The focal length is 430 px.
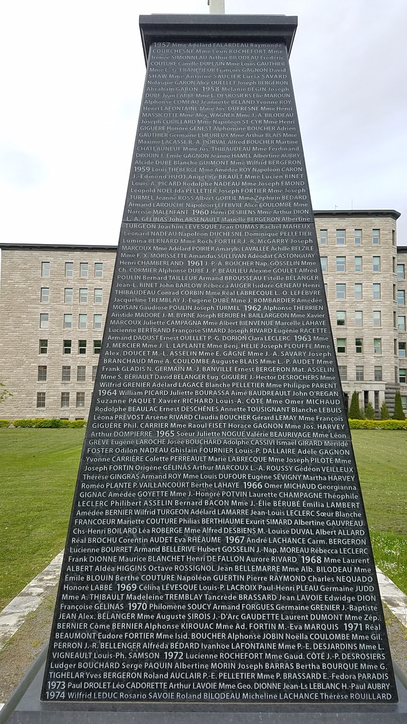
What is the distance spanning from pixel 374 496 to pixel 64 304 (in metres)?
35.6

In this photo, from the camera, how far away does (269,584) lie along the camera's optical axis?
265 centimetres

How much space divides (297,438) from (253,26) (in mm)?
3658

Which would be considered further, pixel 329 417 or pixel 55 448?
pixel 55 448

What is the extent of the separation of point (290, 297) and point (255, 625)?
86.6 inches

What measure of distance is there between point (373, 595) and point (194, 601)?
108 centimetres

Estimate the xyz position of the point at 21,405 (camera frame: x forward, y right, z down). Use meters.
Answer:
(39.38, -16.63, 3.95)

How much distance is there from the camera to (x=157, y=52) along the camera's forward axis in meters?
3.91

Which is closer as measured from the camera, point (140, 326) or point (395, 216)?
point (140, 326)

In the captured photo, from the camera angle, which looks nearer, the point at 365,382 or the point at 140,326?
the point at 140,326

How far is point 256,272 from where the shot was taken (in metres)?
3.30

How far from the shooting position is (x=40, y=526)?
8250mm

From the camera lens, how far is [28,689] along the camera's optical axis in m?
2.51

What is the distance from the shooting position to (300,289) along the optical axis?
10.7 feet

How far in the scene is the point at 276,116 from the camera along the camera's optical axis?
3703 millimetres

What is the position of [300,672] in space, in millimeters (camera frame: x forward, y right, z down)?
(2502, 567, 1804)

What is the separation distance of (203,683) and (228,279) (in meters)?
2.62

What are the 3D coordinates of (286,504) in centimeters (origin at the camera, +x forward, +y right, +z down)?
(280, 54, 93)

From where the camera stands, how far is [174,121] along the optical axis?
3.69 meters

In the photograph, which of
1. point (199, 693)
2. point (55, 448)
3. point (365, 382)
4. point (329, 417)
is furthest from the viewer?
point (365, 382)

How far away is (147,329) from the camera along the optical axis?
10.4ft

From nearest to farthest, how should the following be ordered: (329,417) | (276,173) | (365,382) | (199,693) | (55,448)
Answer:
(199,693)
(329,417)
(276,173)
(55,448)
(365,382)

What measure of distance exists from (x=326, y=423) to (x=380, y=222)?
131 ft
